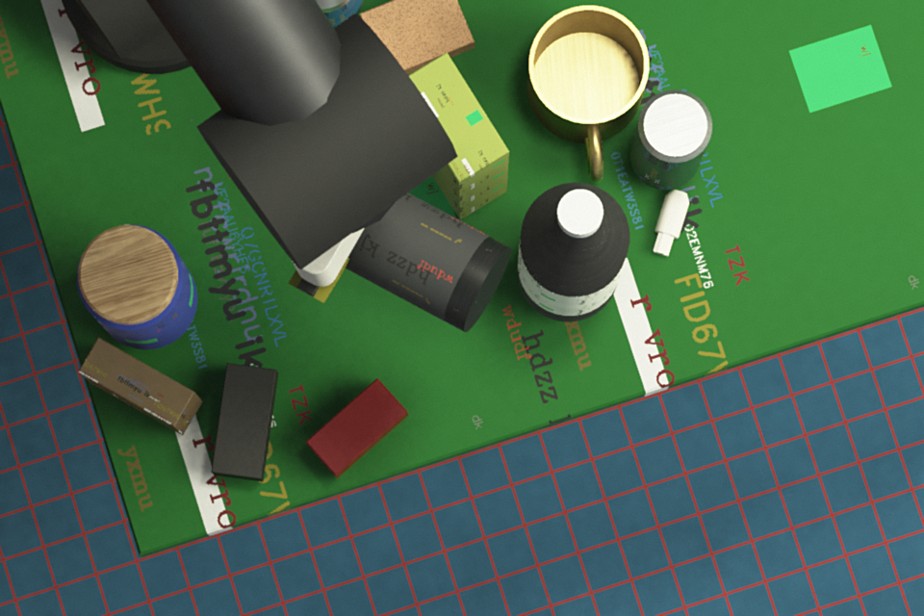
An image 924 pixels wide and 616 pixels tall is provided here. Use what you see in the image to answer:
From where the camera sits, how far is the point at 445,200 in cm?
258.7

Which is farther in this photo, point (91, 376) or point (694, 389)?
point (694, 389)

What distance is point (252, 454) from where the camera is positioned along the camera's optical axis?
253.4 centimetres

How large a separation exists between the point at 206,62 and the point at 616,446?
1359 millimetres

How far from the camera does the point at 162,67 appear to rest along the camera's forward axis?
257.3cm

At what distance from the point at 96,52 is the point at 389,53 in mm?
630

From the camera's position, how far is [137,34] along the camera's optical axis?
2484 mm

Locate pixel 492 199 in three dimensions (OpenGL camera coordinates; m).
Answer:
(0.023, 0.081, -2.583)

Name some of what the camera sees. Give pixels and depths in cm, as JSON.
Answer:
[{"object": "box", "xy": [141, 386], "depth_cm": 249.5}, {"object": "mug", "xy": [587, 78], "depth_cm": 259.4}]

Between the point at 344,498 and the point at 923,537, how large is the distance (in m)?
0.55

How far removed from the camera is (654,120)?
245.8 cm

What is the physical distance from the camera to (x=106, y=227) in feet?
8.48

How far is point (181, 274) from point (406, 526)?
874 millimetres

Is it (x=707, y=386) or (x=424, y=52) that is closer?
(x=424, y=52)

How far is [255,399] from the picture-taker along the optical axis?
2.54 metres

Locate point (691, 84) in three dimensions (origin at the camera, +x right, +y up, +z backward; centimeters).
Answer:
(17.3, 16.9, -259.8)

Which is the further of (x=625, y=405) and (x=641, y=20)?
(x=625, y=405)

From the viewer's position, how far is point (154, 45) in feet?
8.42
